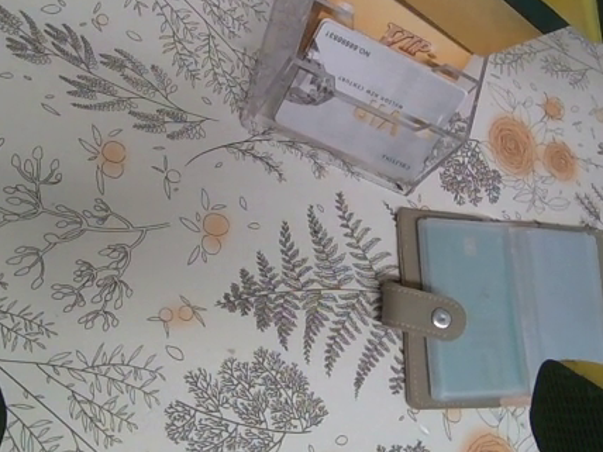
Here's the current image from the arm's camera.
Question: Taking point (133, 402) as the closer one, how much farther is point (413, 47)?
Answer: 56 millimetres.

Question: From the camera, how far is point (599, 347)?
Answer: 346 millimetres.

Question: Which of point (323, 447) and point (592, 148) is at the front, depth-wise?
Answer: Point (323, 447).

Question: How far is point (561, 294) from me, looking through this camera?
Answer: 339 millimetres.

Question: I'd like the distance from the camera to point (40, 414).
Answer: 210 millimetres.

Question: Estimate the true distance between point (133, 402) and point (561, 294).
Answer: 251 millimetres.

